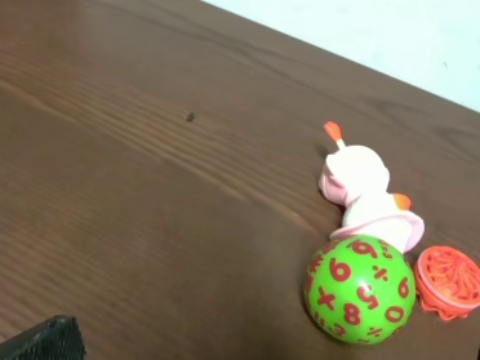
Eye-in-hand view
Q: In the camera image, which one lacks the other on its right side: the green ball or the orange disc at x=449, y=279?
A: the orange disc
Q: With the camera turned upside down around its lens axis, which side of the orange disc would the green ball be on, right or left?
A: right
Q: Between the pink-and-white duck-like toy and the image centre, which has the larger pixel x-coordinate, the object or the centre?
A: the object
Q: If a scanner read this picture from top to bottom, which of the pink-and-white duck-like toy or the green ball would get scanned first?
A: the pink-and-white duck-like toy
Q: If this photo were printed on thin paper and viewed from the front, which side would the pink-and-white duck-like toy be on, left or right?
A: right
